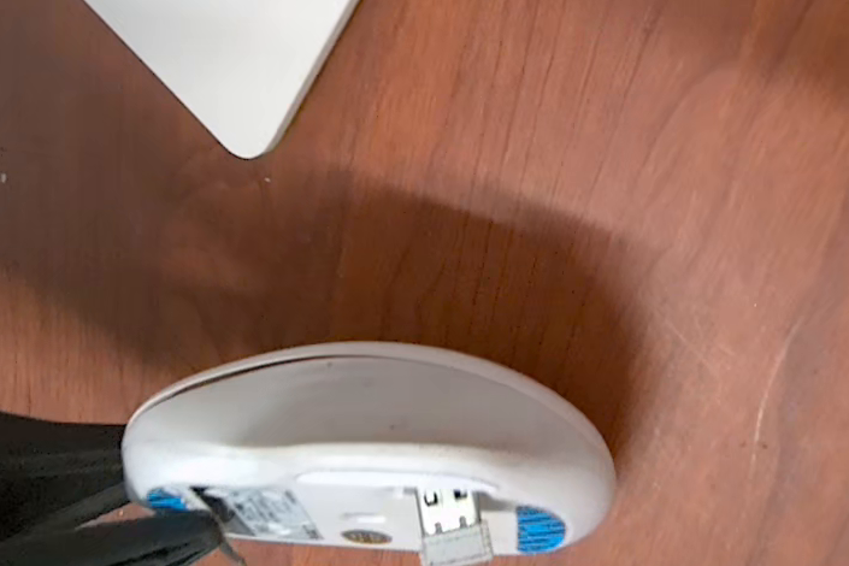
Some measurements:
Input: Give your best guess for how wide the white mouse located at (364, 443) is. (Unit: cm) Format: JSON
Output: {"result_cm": 4.6}
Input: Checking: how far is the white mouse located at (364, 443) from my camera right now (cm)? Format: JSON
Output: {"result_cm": 16.7}
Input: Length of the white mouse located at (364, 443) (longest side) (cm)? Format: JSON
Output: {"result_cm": 10.7}
